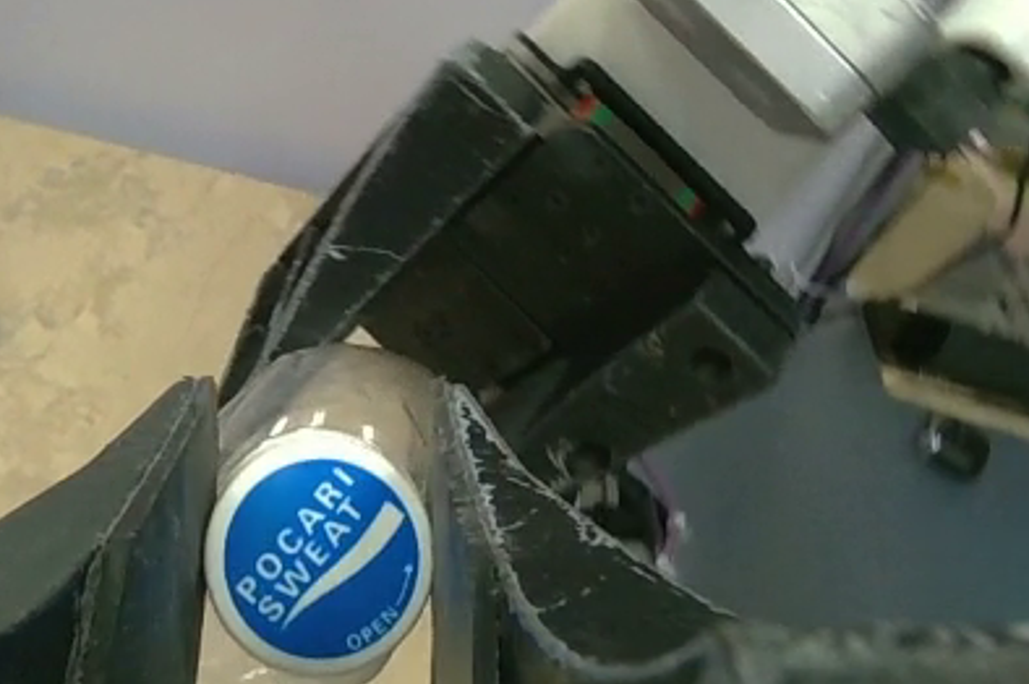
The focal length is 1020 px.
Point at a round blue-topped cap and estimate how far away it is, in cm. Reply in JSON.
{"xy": [317, 544], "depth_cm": 12.7}
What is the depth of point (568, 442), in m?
0.207
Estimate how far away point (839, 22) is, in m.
0.148
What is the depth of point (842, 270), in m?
0.818
